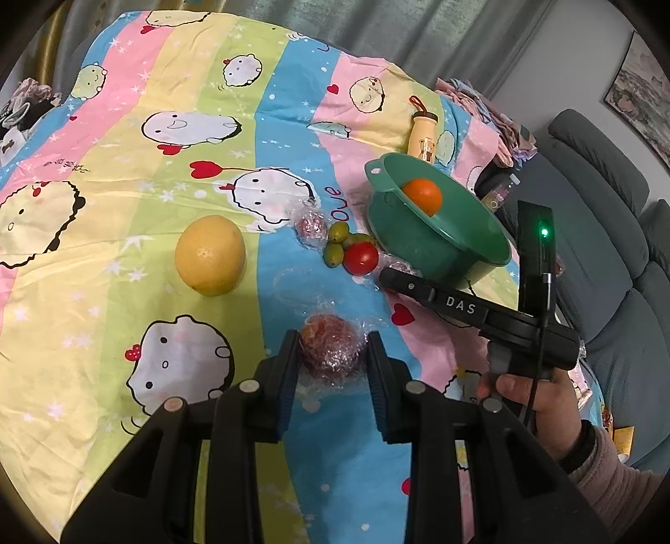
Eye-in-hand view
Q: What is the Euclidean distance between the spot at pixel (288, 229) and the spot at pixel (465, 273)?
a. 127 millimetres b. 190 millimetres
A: b
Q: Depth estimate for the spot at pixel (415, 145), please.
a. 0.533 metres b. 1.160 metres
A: a
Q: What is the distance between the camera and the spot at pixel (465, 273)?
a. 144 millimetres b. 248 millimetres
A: b
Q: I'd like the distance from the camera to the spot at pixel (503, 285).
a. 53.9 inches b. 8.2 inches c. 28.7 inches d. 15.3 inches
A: d
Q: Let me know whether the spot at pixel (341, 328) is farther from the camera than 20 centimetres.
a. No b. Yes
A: a
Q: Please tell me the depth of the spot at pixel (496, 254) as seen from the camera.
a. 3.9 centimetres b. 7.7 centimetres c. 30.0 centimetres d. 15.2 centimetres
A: c
